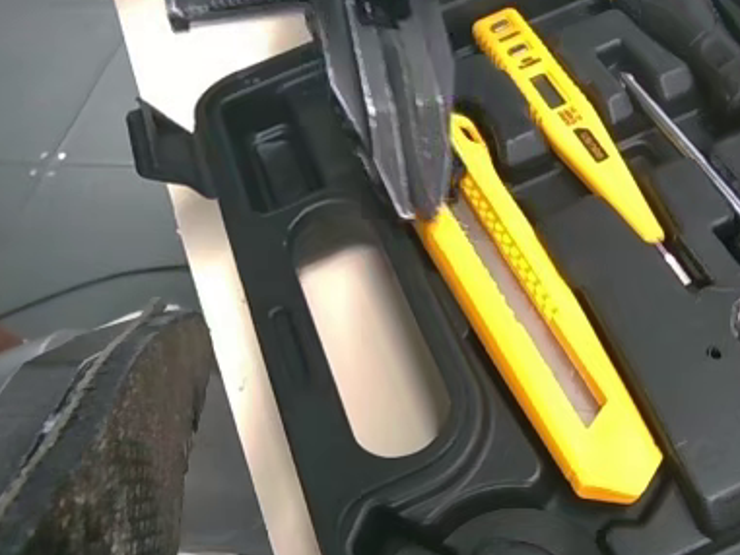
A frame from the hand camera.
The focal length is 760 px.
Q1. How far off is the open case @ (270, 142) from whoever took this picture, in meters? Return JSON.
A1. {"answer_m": 0.271}

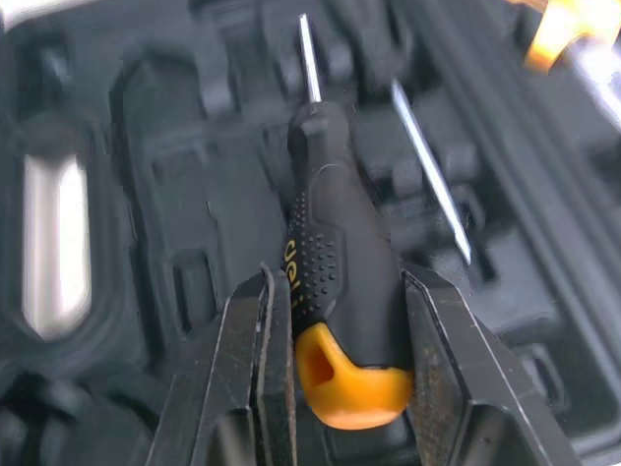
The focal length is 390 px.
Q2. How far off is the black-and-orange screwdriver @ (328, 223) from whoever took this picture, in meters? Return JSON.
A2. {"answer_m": 0.091}

